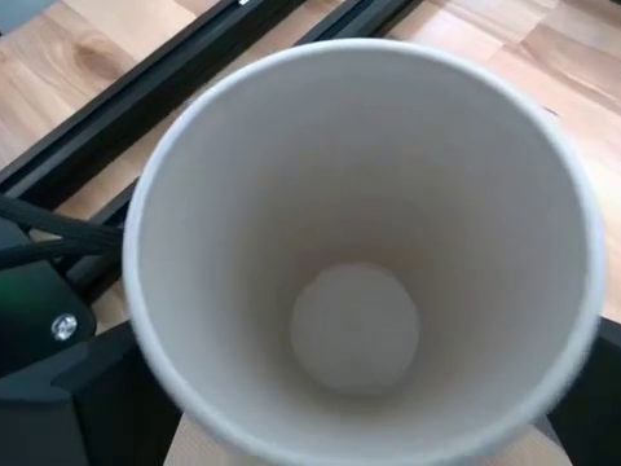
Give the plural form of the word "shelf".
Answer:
Shelves
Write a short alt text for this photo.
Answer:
A view down into an empty white cup, with black rails on a wood-grain surface behind it.
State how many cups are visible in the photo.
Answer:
One cup
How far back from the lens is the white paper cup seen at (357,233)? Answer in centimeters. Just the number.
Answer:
14
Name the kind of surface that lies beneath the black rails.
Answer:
A light wood-grain surface
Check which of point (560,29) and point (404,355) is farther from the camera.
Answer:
point (560,29)
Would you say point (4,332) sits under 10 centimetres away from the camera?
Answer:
No.
